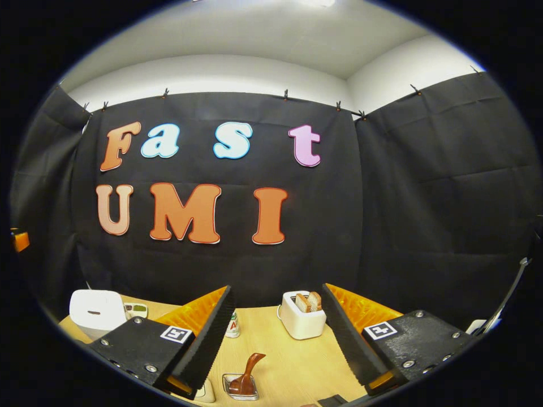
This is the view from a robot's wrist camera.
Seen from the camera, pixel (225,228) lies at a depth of 86.9 centimetres.
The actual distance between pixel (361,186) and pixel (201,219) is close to 97.1 centimetres.
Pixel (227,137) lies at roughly 89.2 centimetres from the camera.
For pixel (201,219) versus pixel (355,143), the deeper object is pixel (355,143).
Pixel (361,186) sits 106.5 centimetres from the camera.
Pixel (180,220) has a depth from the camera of 81.1 centimetres.
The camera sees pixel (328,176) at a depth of 102.0 centimetres.
